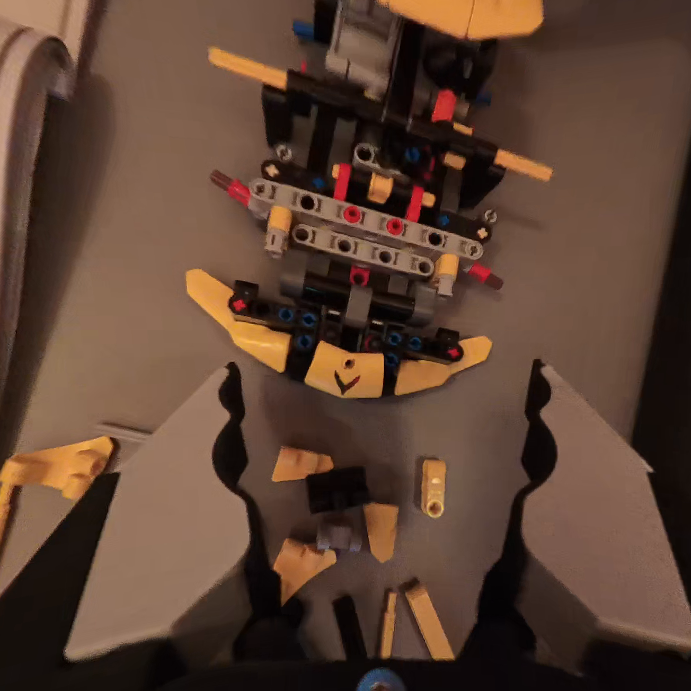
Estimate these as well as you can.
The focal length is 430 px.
(1) How much distance separates the camera from the spot at pixel (514, 486) in millimeters?
Solution: The depth is 181 mm.
(2) What's the range from the camera to the spot at pixel (223, 61) in millimeters?
Solution: About 151 mm from the camera.
(3) Does the spot at pixel (655, 283) appear deeper in the image than the spot at pixel (95, 220)? (Y/N)
Solution: Y
(4) I'd like the distance from the camera to the spot at pixel (34, 135). Give it in millimeters.
Solution: The spot at pixel (34, 135) sits about 163 mm away.
